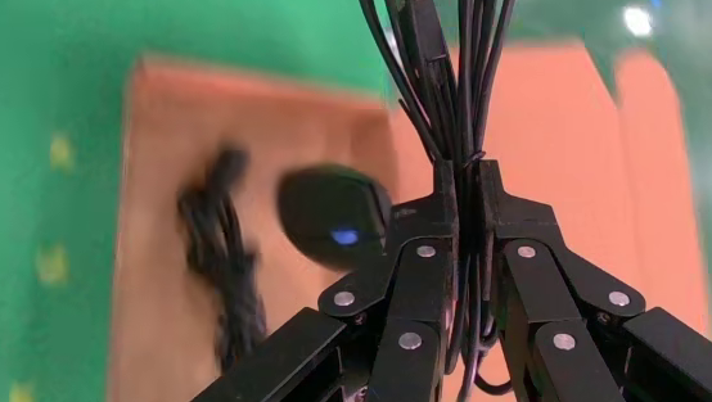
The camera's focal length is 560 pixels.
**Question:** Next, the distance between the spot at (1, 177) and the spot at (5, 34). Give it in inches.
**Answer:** I'd say 3.3in.

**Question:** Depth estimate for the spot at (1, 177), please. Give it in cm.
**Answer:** Roughly 33.4cm.

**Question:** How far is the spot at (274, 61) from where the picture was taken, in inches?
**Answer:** It's about 16.8in away.

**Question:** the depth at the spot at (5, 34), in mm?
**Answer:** Its depth is about 344mm.

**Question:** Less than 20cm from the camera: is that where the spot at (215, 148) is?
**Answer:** no

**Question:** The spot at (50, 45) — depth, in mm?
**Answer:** The camera is 355mm from the spot at (50, 45).

